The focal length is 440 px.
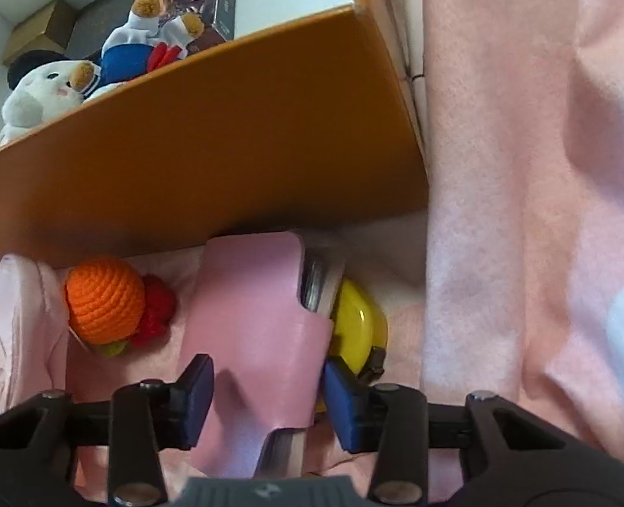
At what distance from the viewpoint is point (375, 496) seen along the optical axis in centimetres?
5.7

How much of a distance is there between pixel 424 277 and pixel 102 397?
0.561 ft

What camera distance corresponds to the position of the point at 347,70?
10.2cm

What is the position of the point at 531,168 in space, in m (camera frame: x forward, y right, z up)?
(0.125, 0.069, 0.026)

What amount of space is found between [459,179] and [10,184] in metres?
0.161

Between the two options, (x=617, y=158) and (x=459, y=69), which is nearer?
(x=617, y=158)

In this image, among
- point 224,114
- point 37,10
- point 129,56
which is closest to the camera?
point 224,114

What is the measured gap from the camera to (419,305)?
17.5cm

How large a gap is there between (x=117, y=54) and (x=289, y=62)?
0.491ft

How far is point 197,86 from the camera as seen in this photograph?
105 millimetres

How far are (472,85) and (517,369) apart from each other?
0.085 meters

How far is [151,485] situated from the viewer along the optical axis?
0.184 ft

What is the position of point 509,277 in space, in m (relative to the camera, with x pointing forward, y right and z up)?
(0.121, 0.058, -0.007)

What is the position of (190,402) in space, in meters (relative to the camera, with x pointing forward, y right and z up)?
(0.097, -0.028, -0.035)

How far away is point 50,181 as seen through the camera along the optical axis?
5.71 inches

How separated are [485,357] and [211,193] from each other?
0.112m

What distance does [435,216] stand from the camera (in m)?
0.133

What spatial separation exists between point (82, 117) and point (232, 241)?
9.1 cm

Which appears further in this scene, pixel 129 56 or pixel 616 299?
pixel 129 56

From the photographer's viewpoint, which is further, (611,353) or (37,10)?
(37,10)

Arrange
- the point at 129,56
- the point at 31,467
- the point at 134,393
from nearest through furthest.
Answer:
1. the point at 31,467
2. the point at 134,393
3. the point at 129,56

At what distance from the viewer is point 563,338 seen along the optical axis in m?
0.119

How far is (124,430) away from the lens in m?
0.072
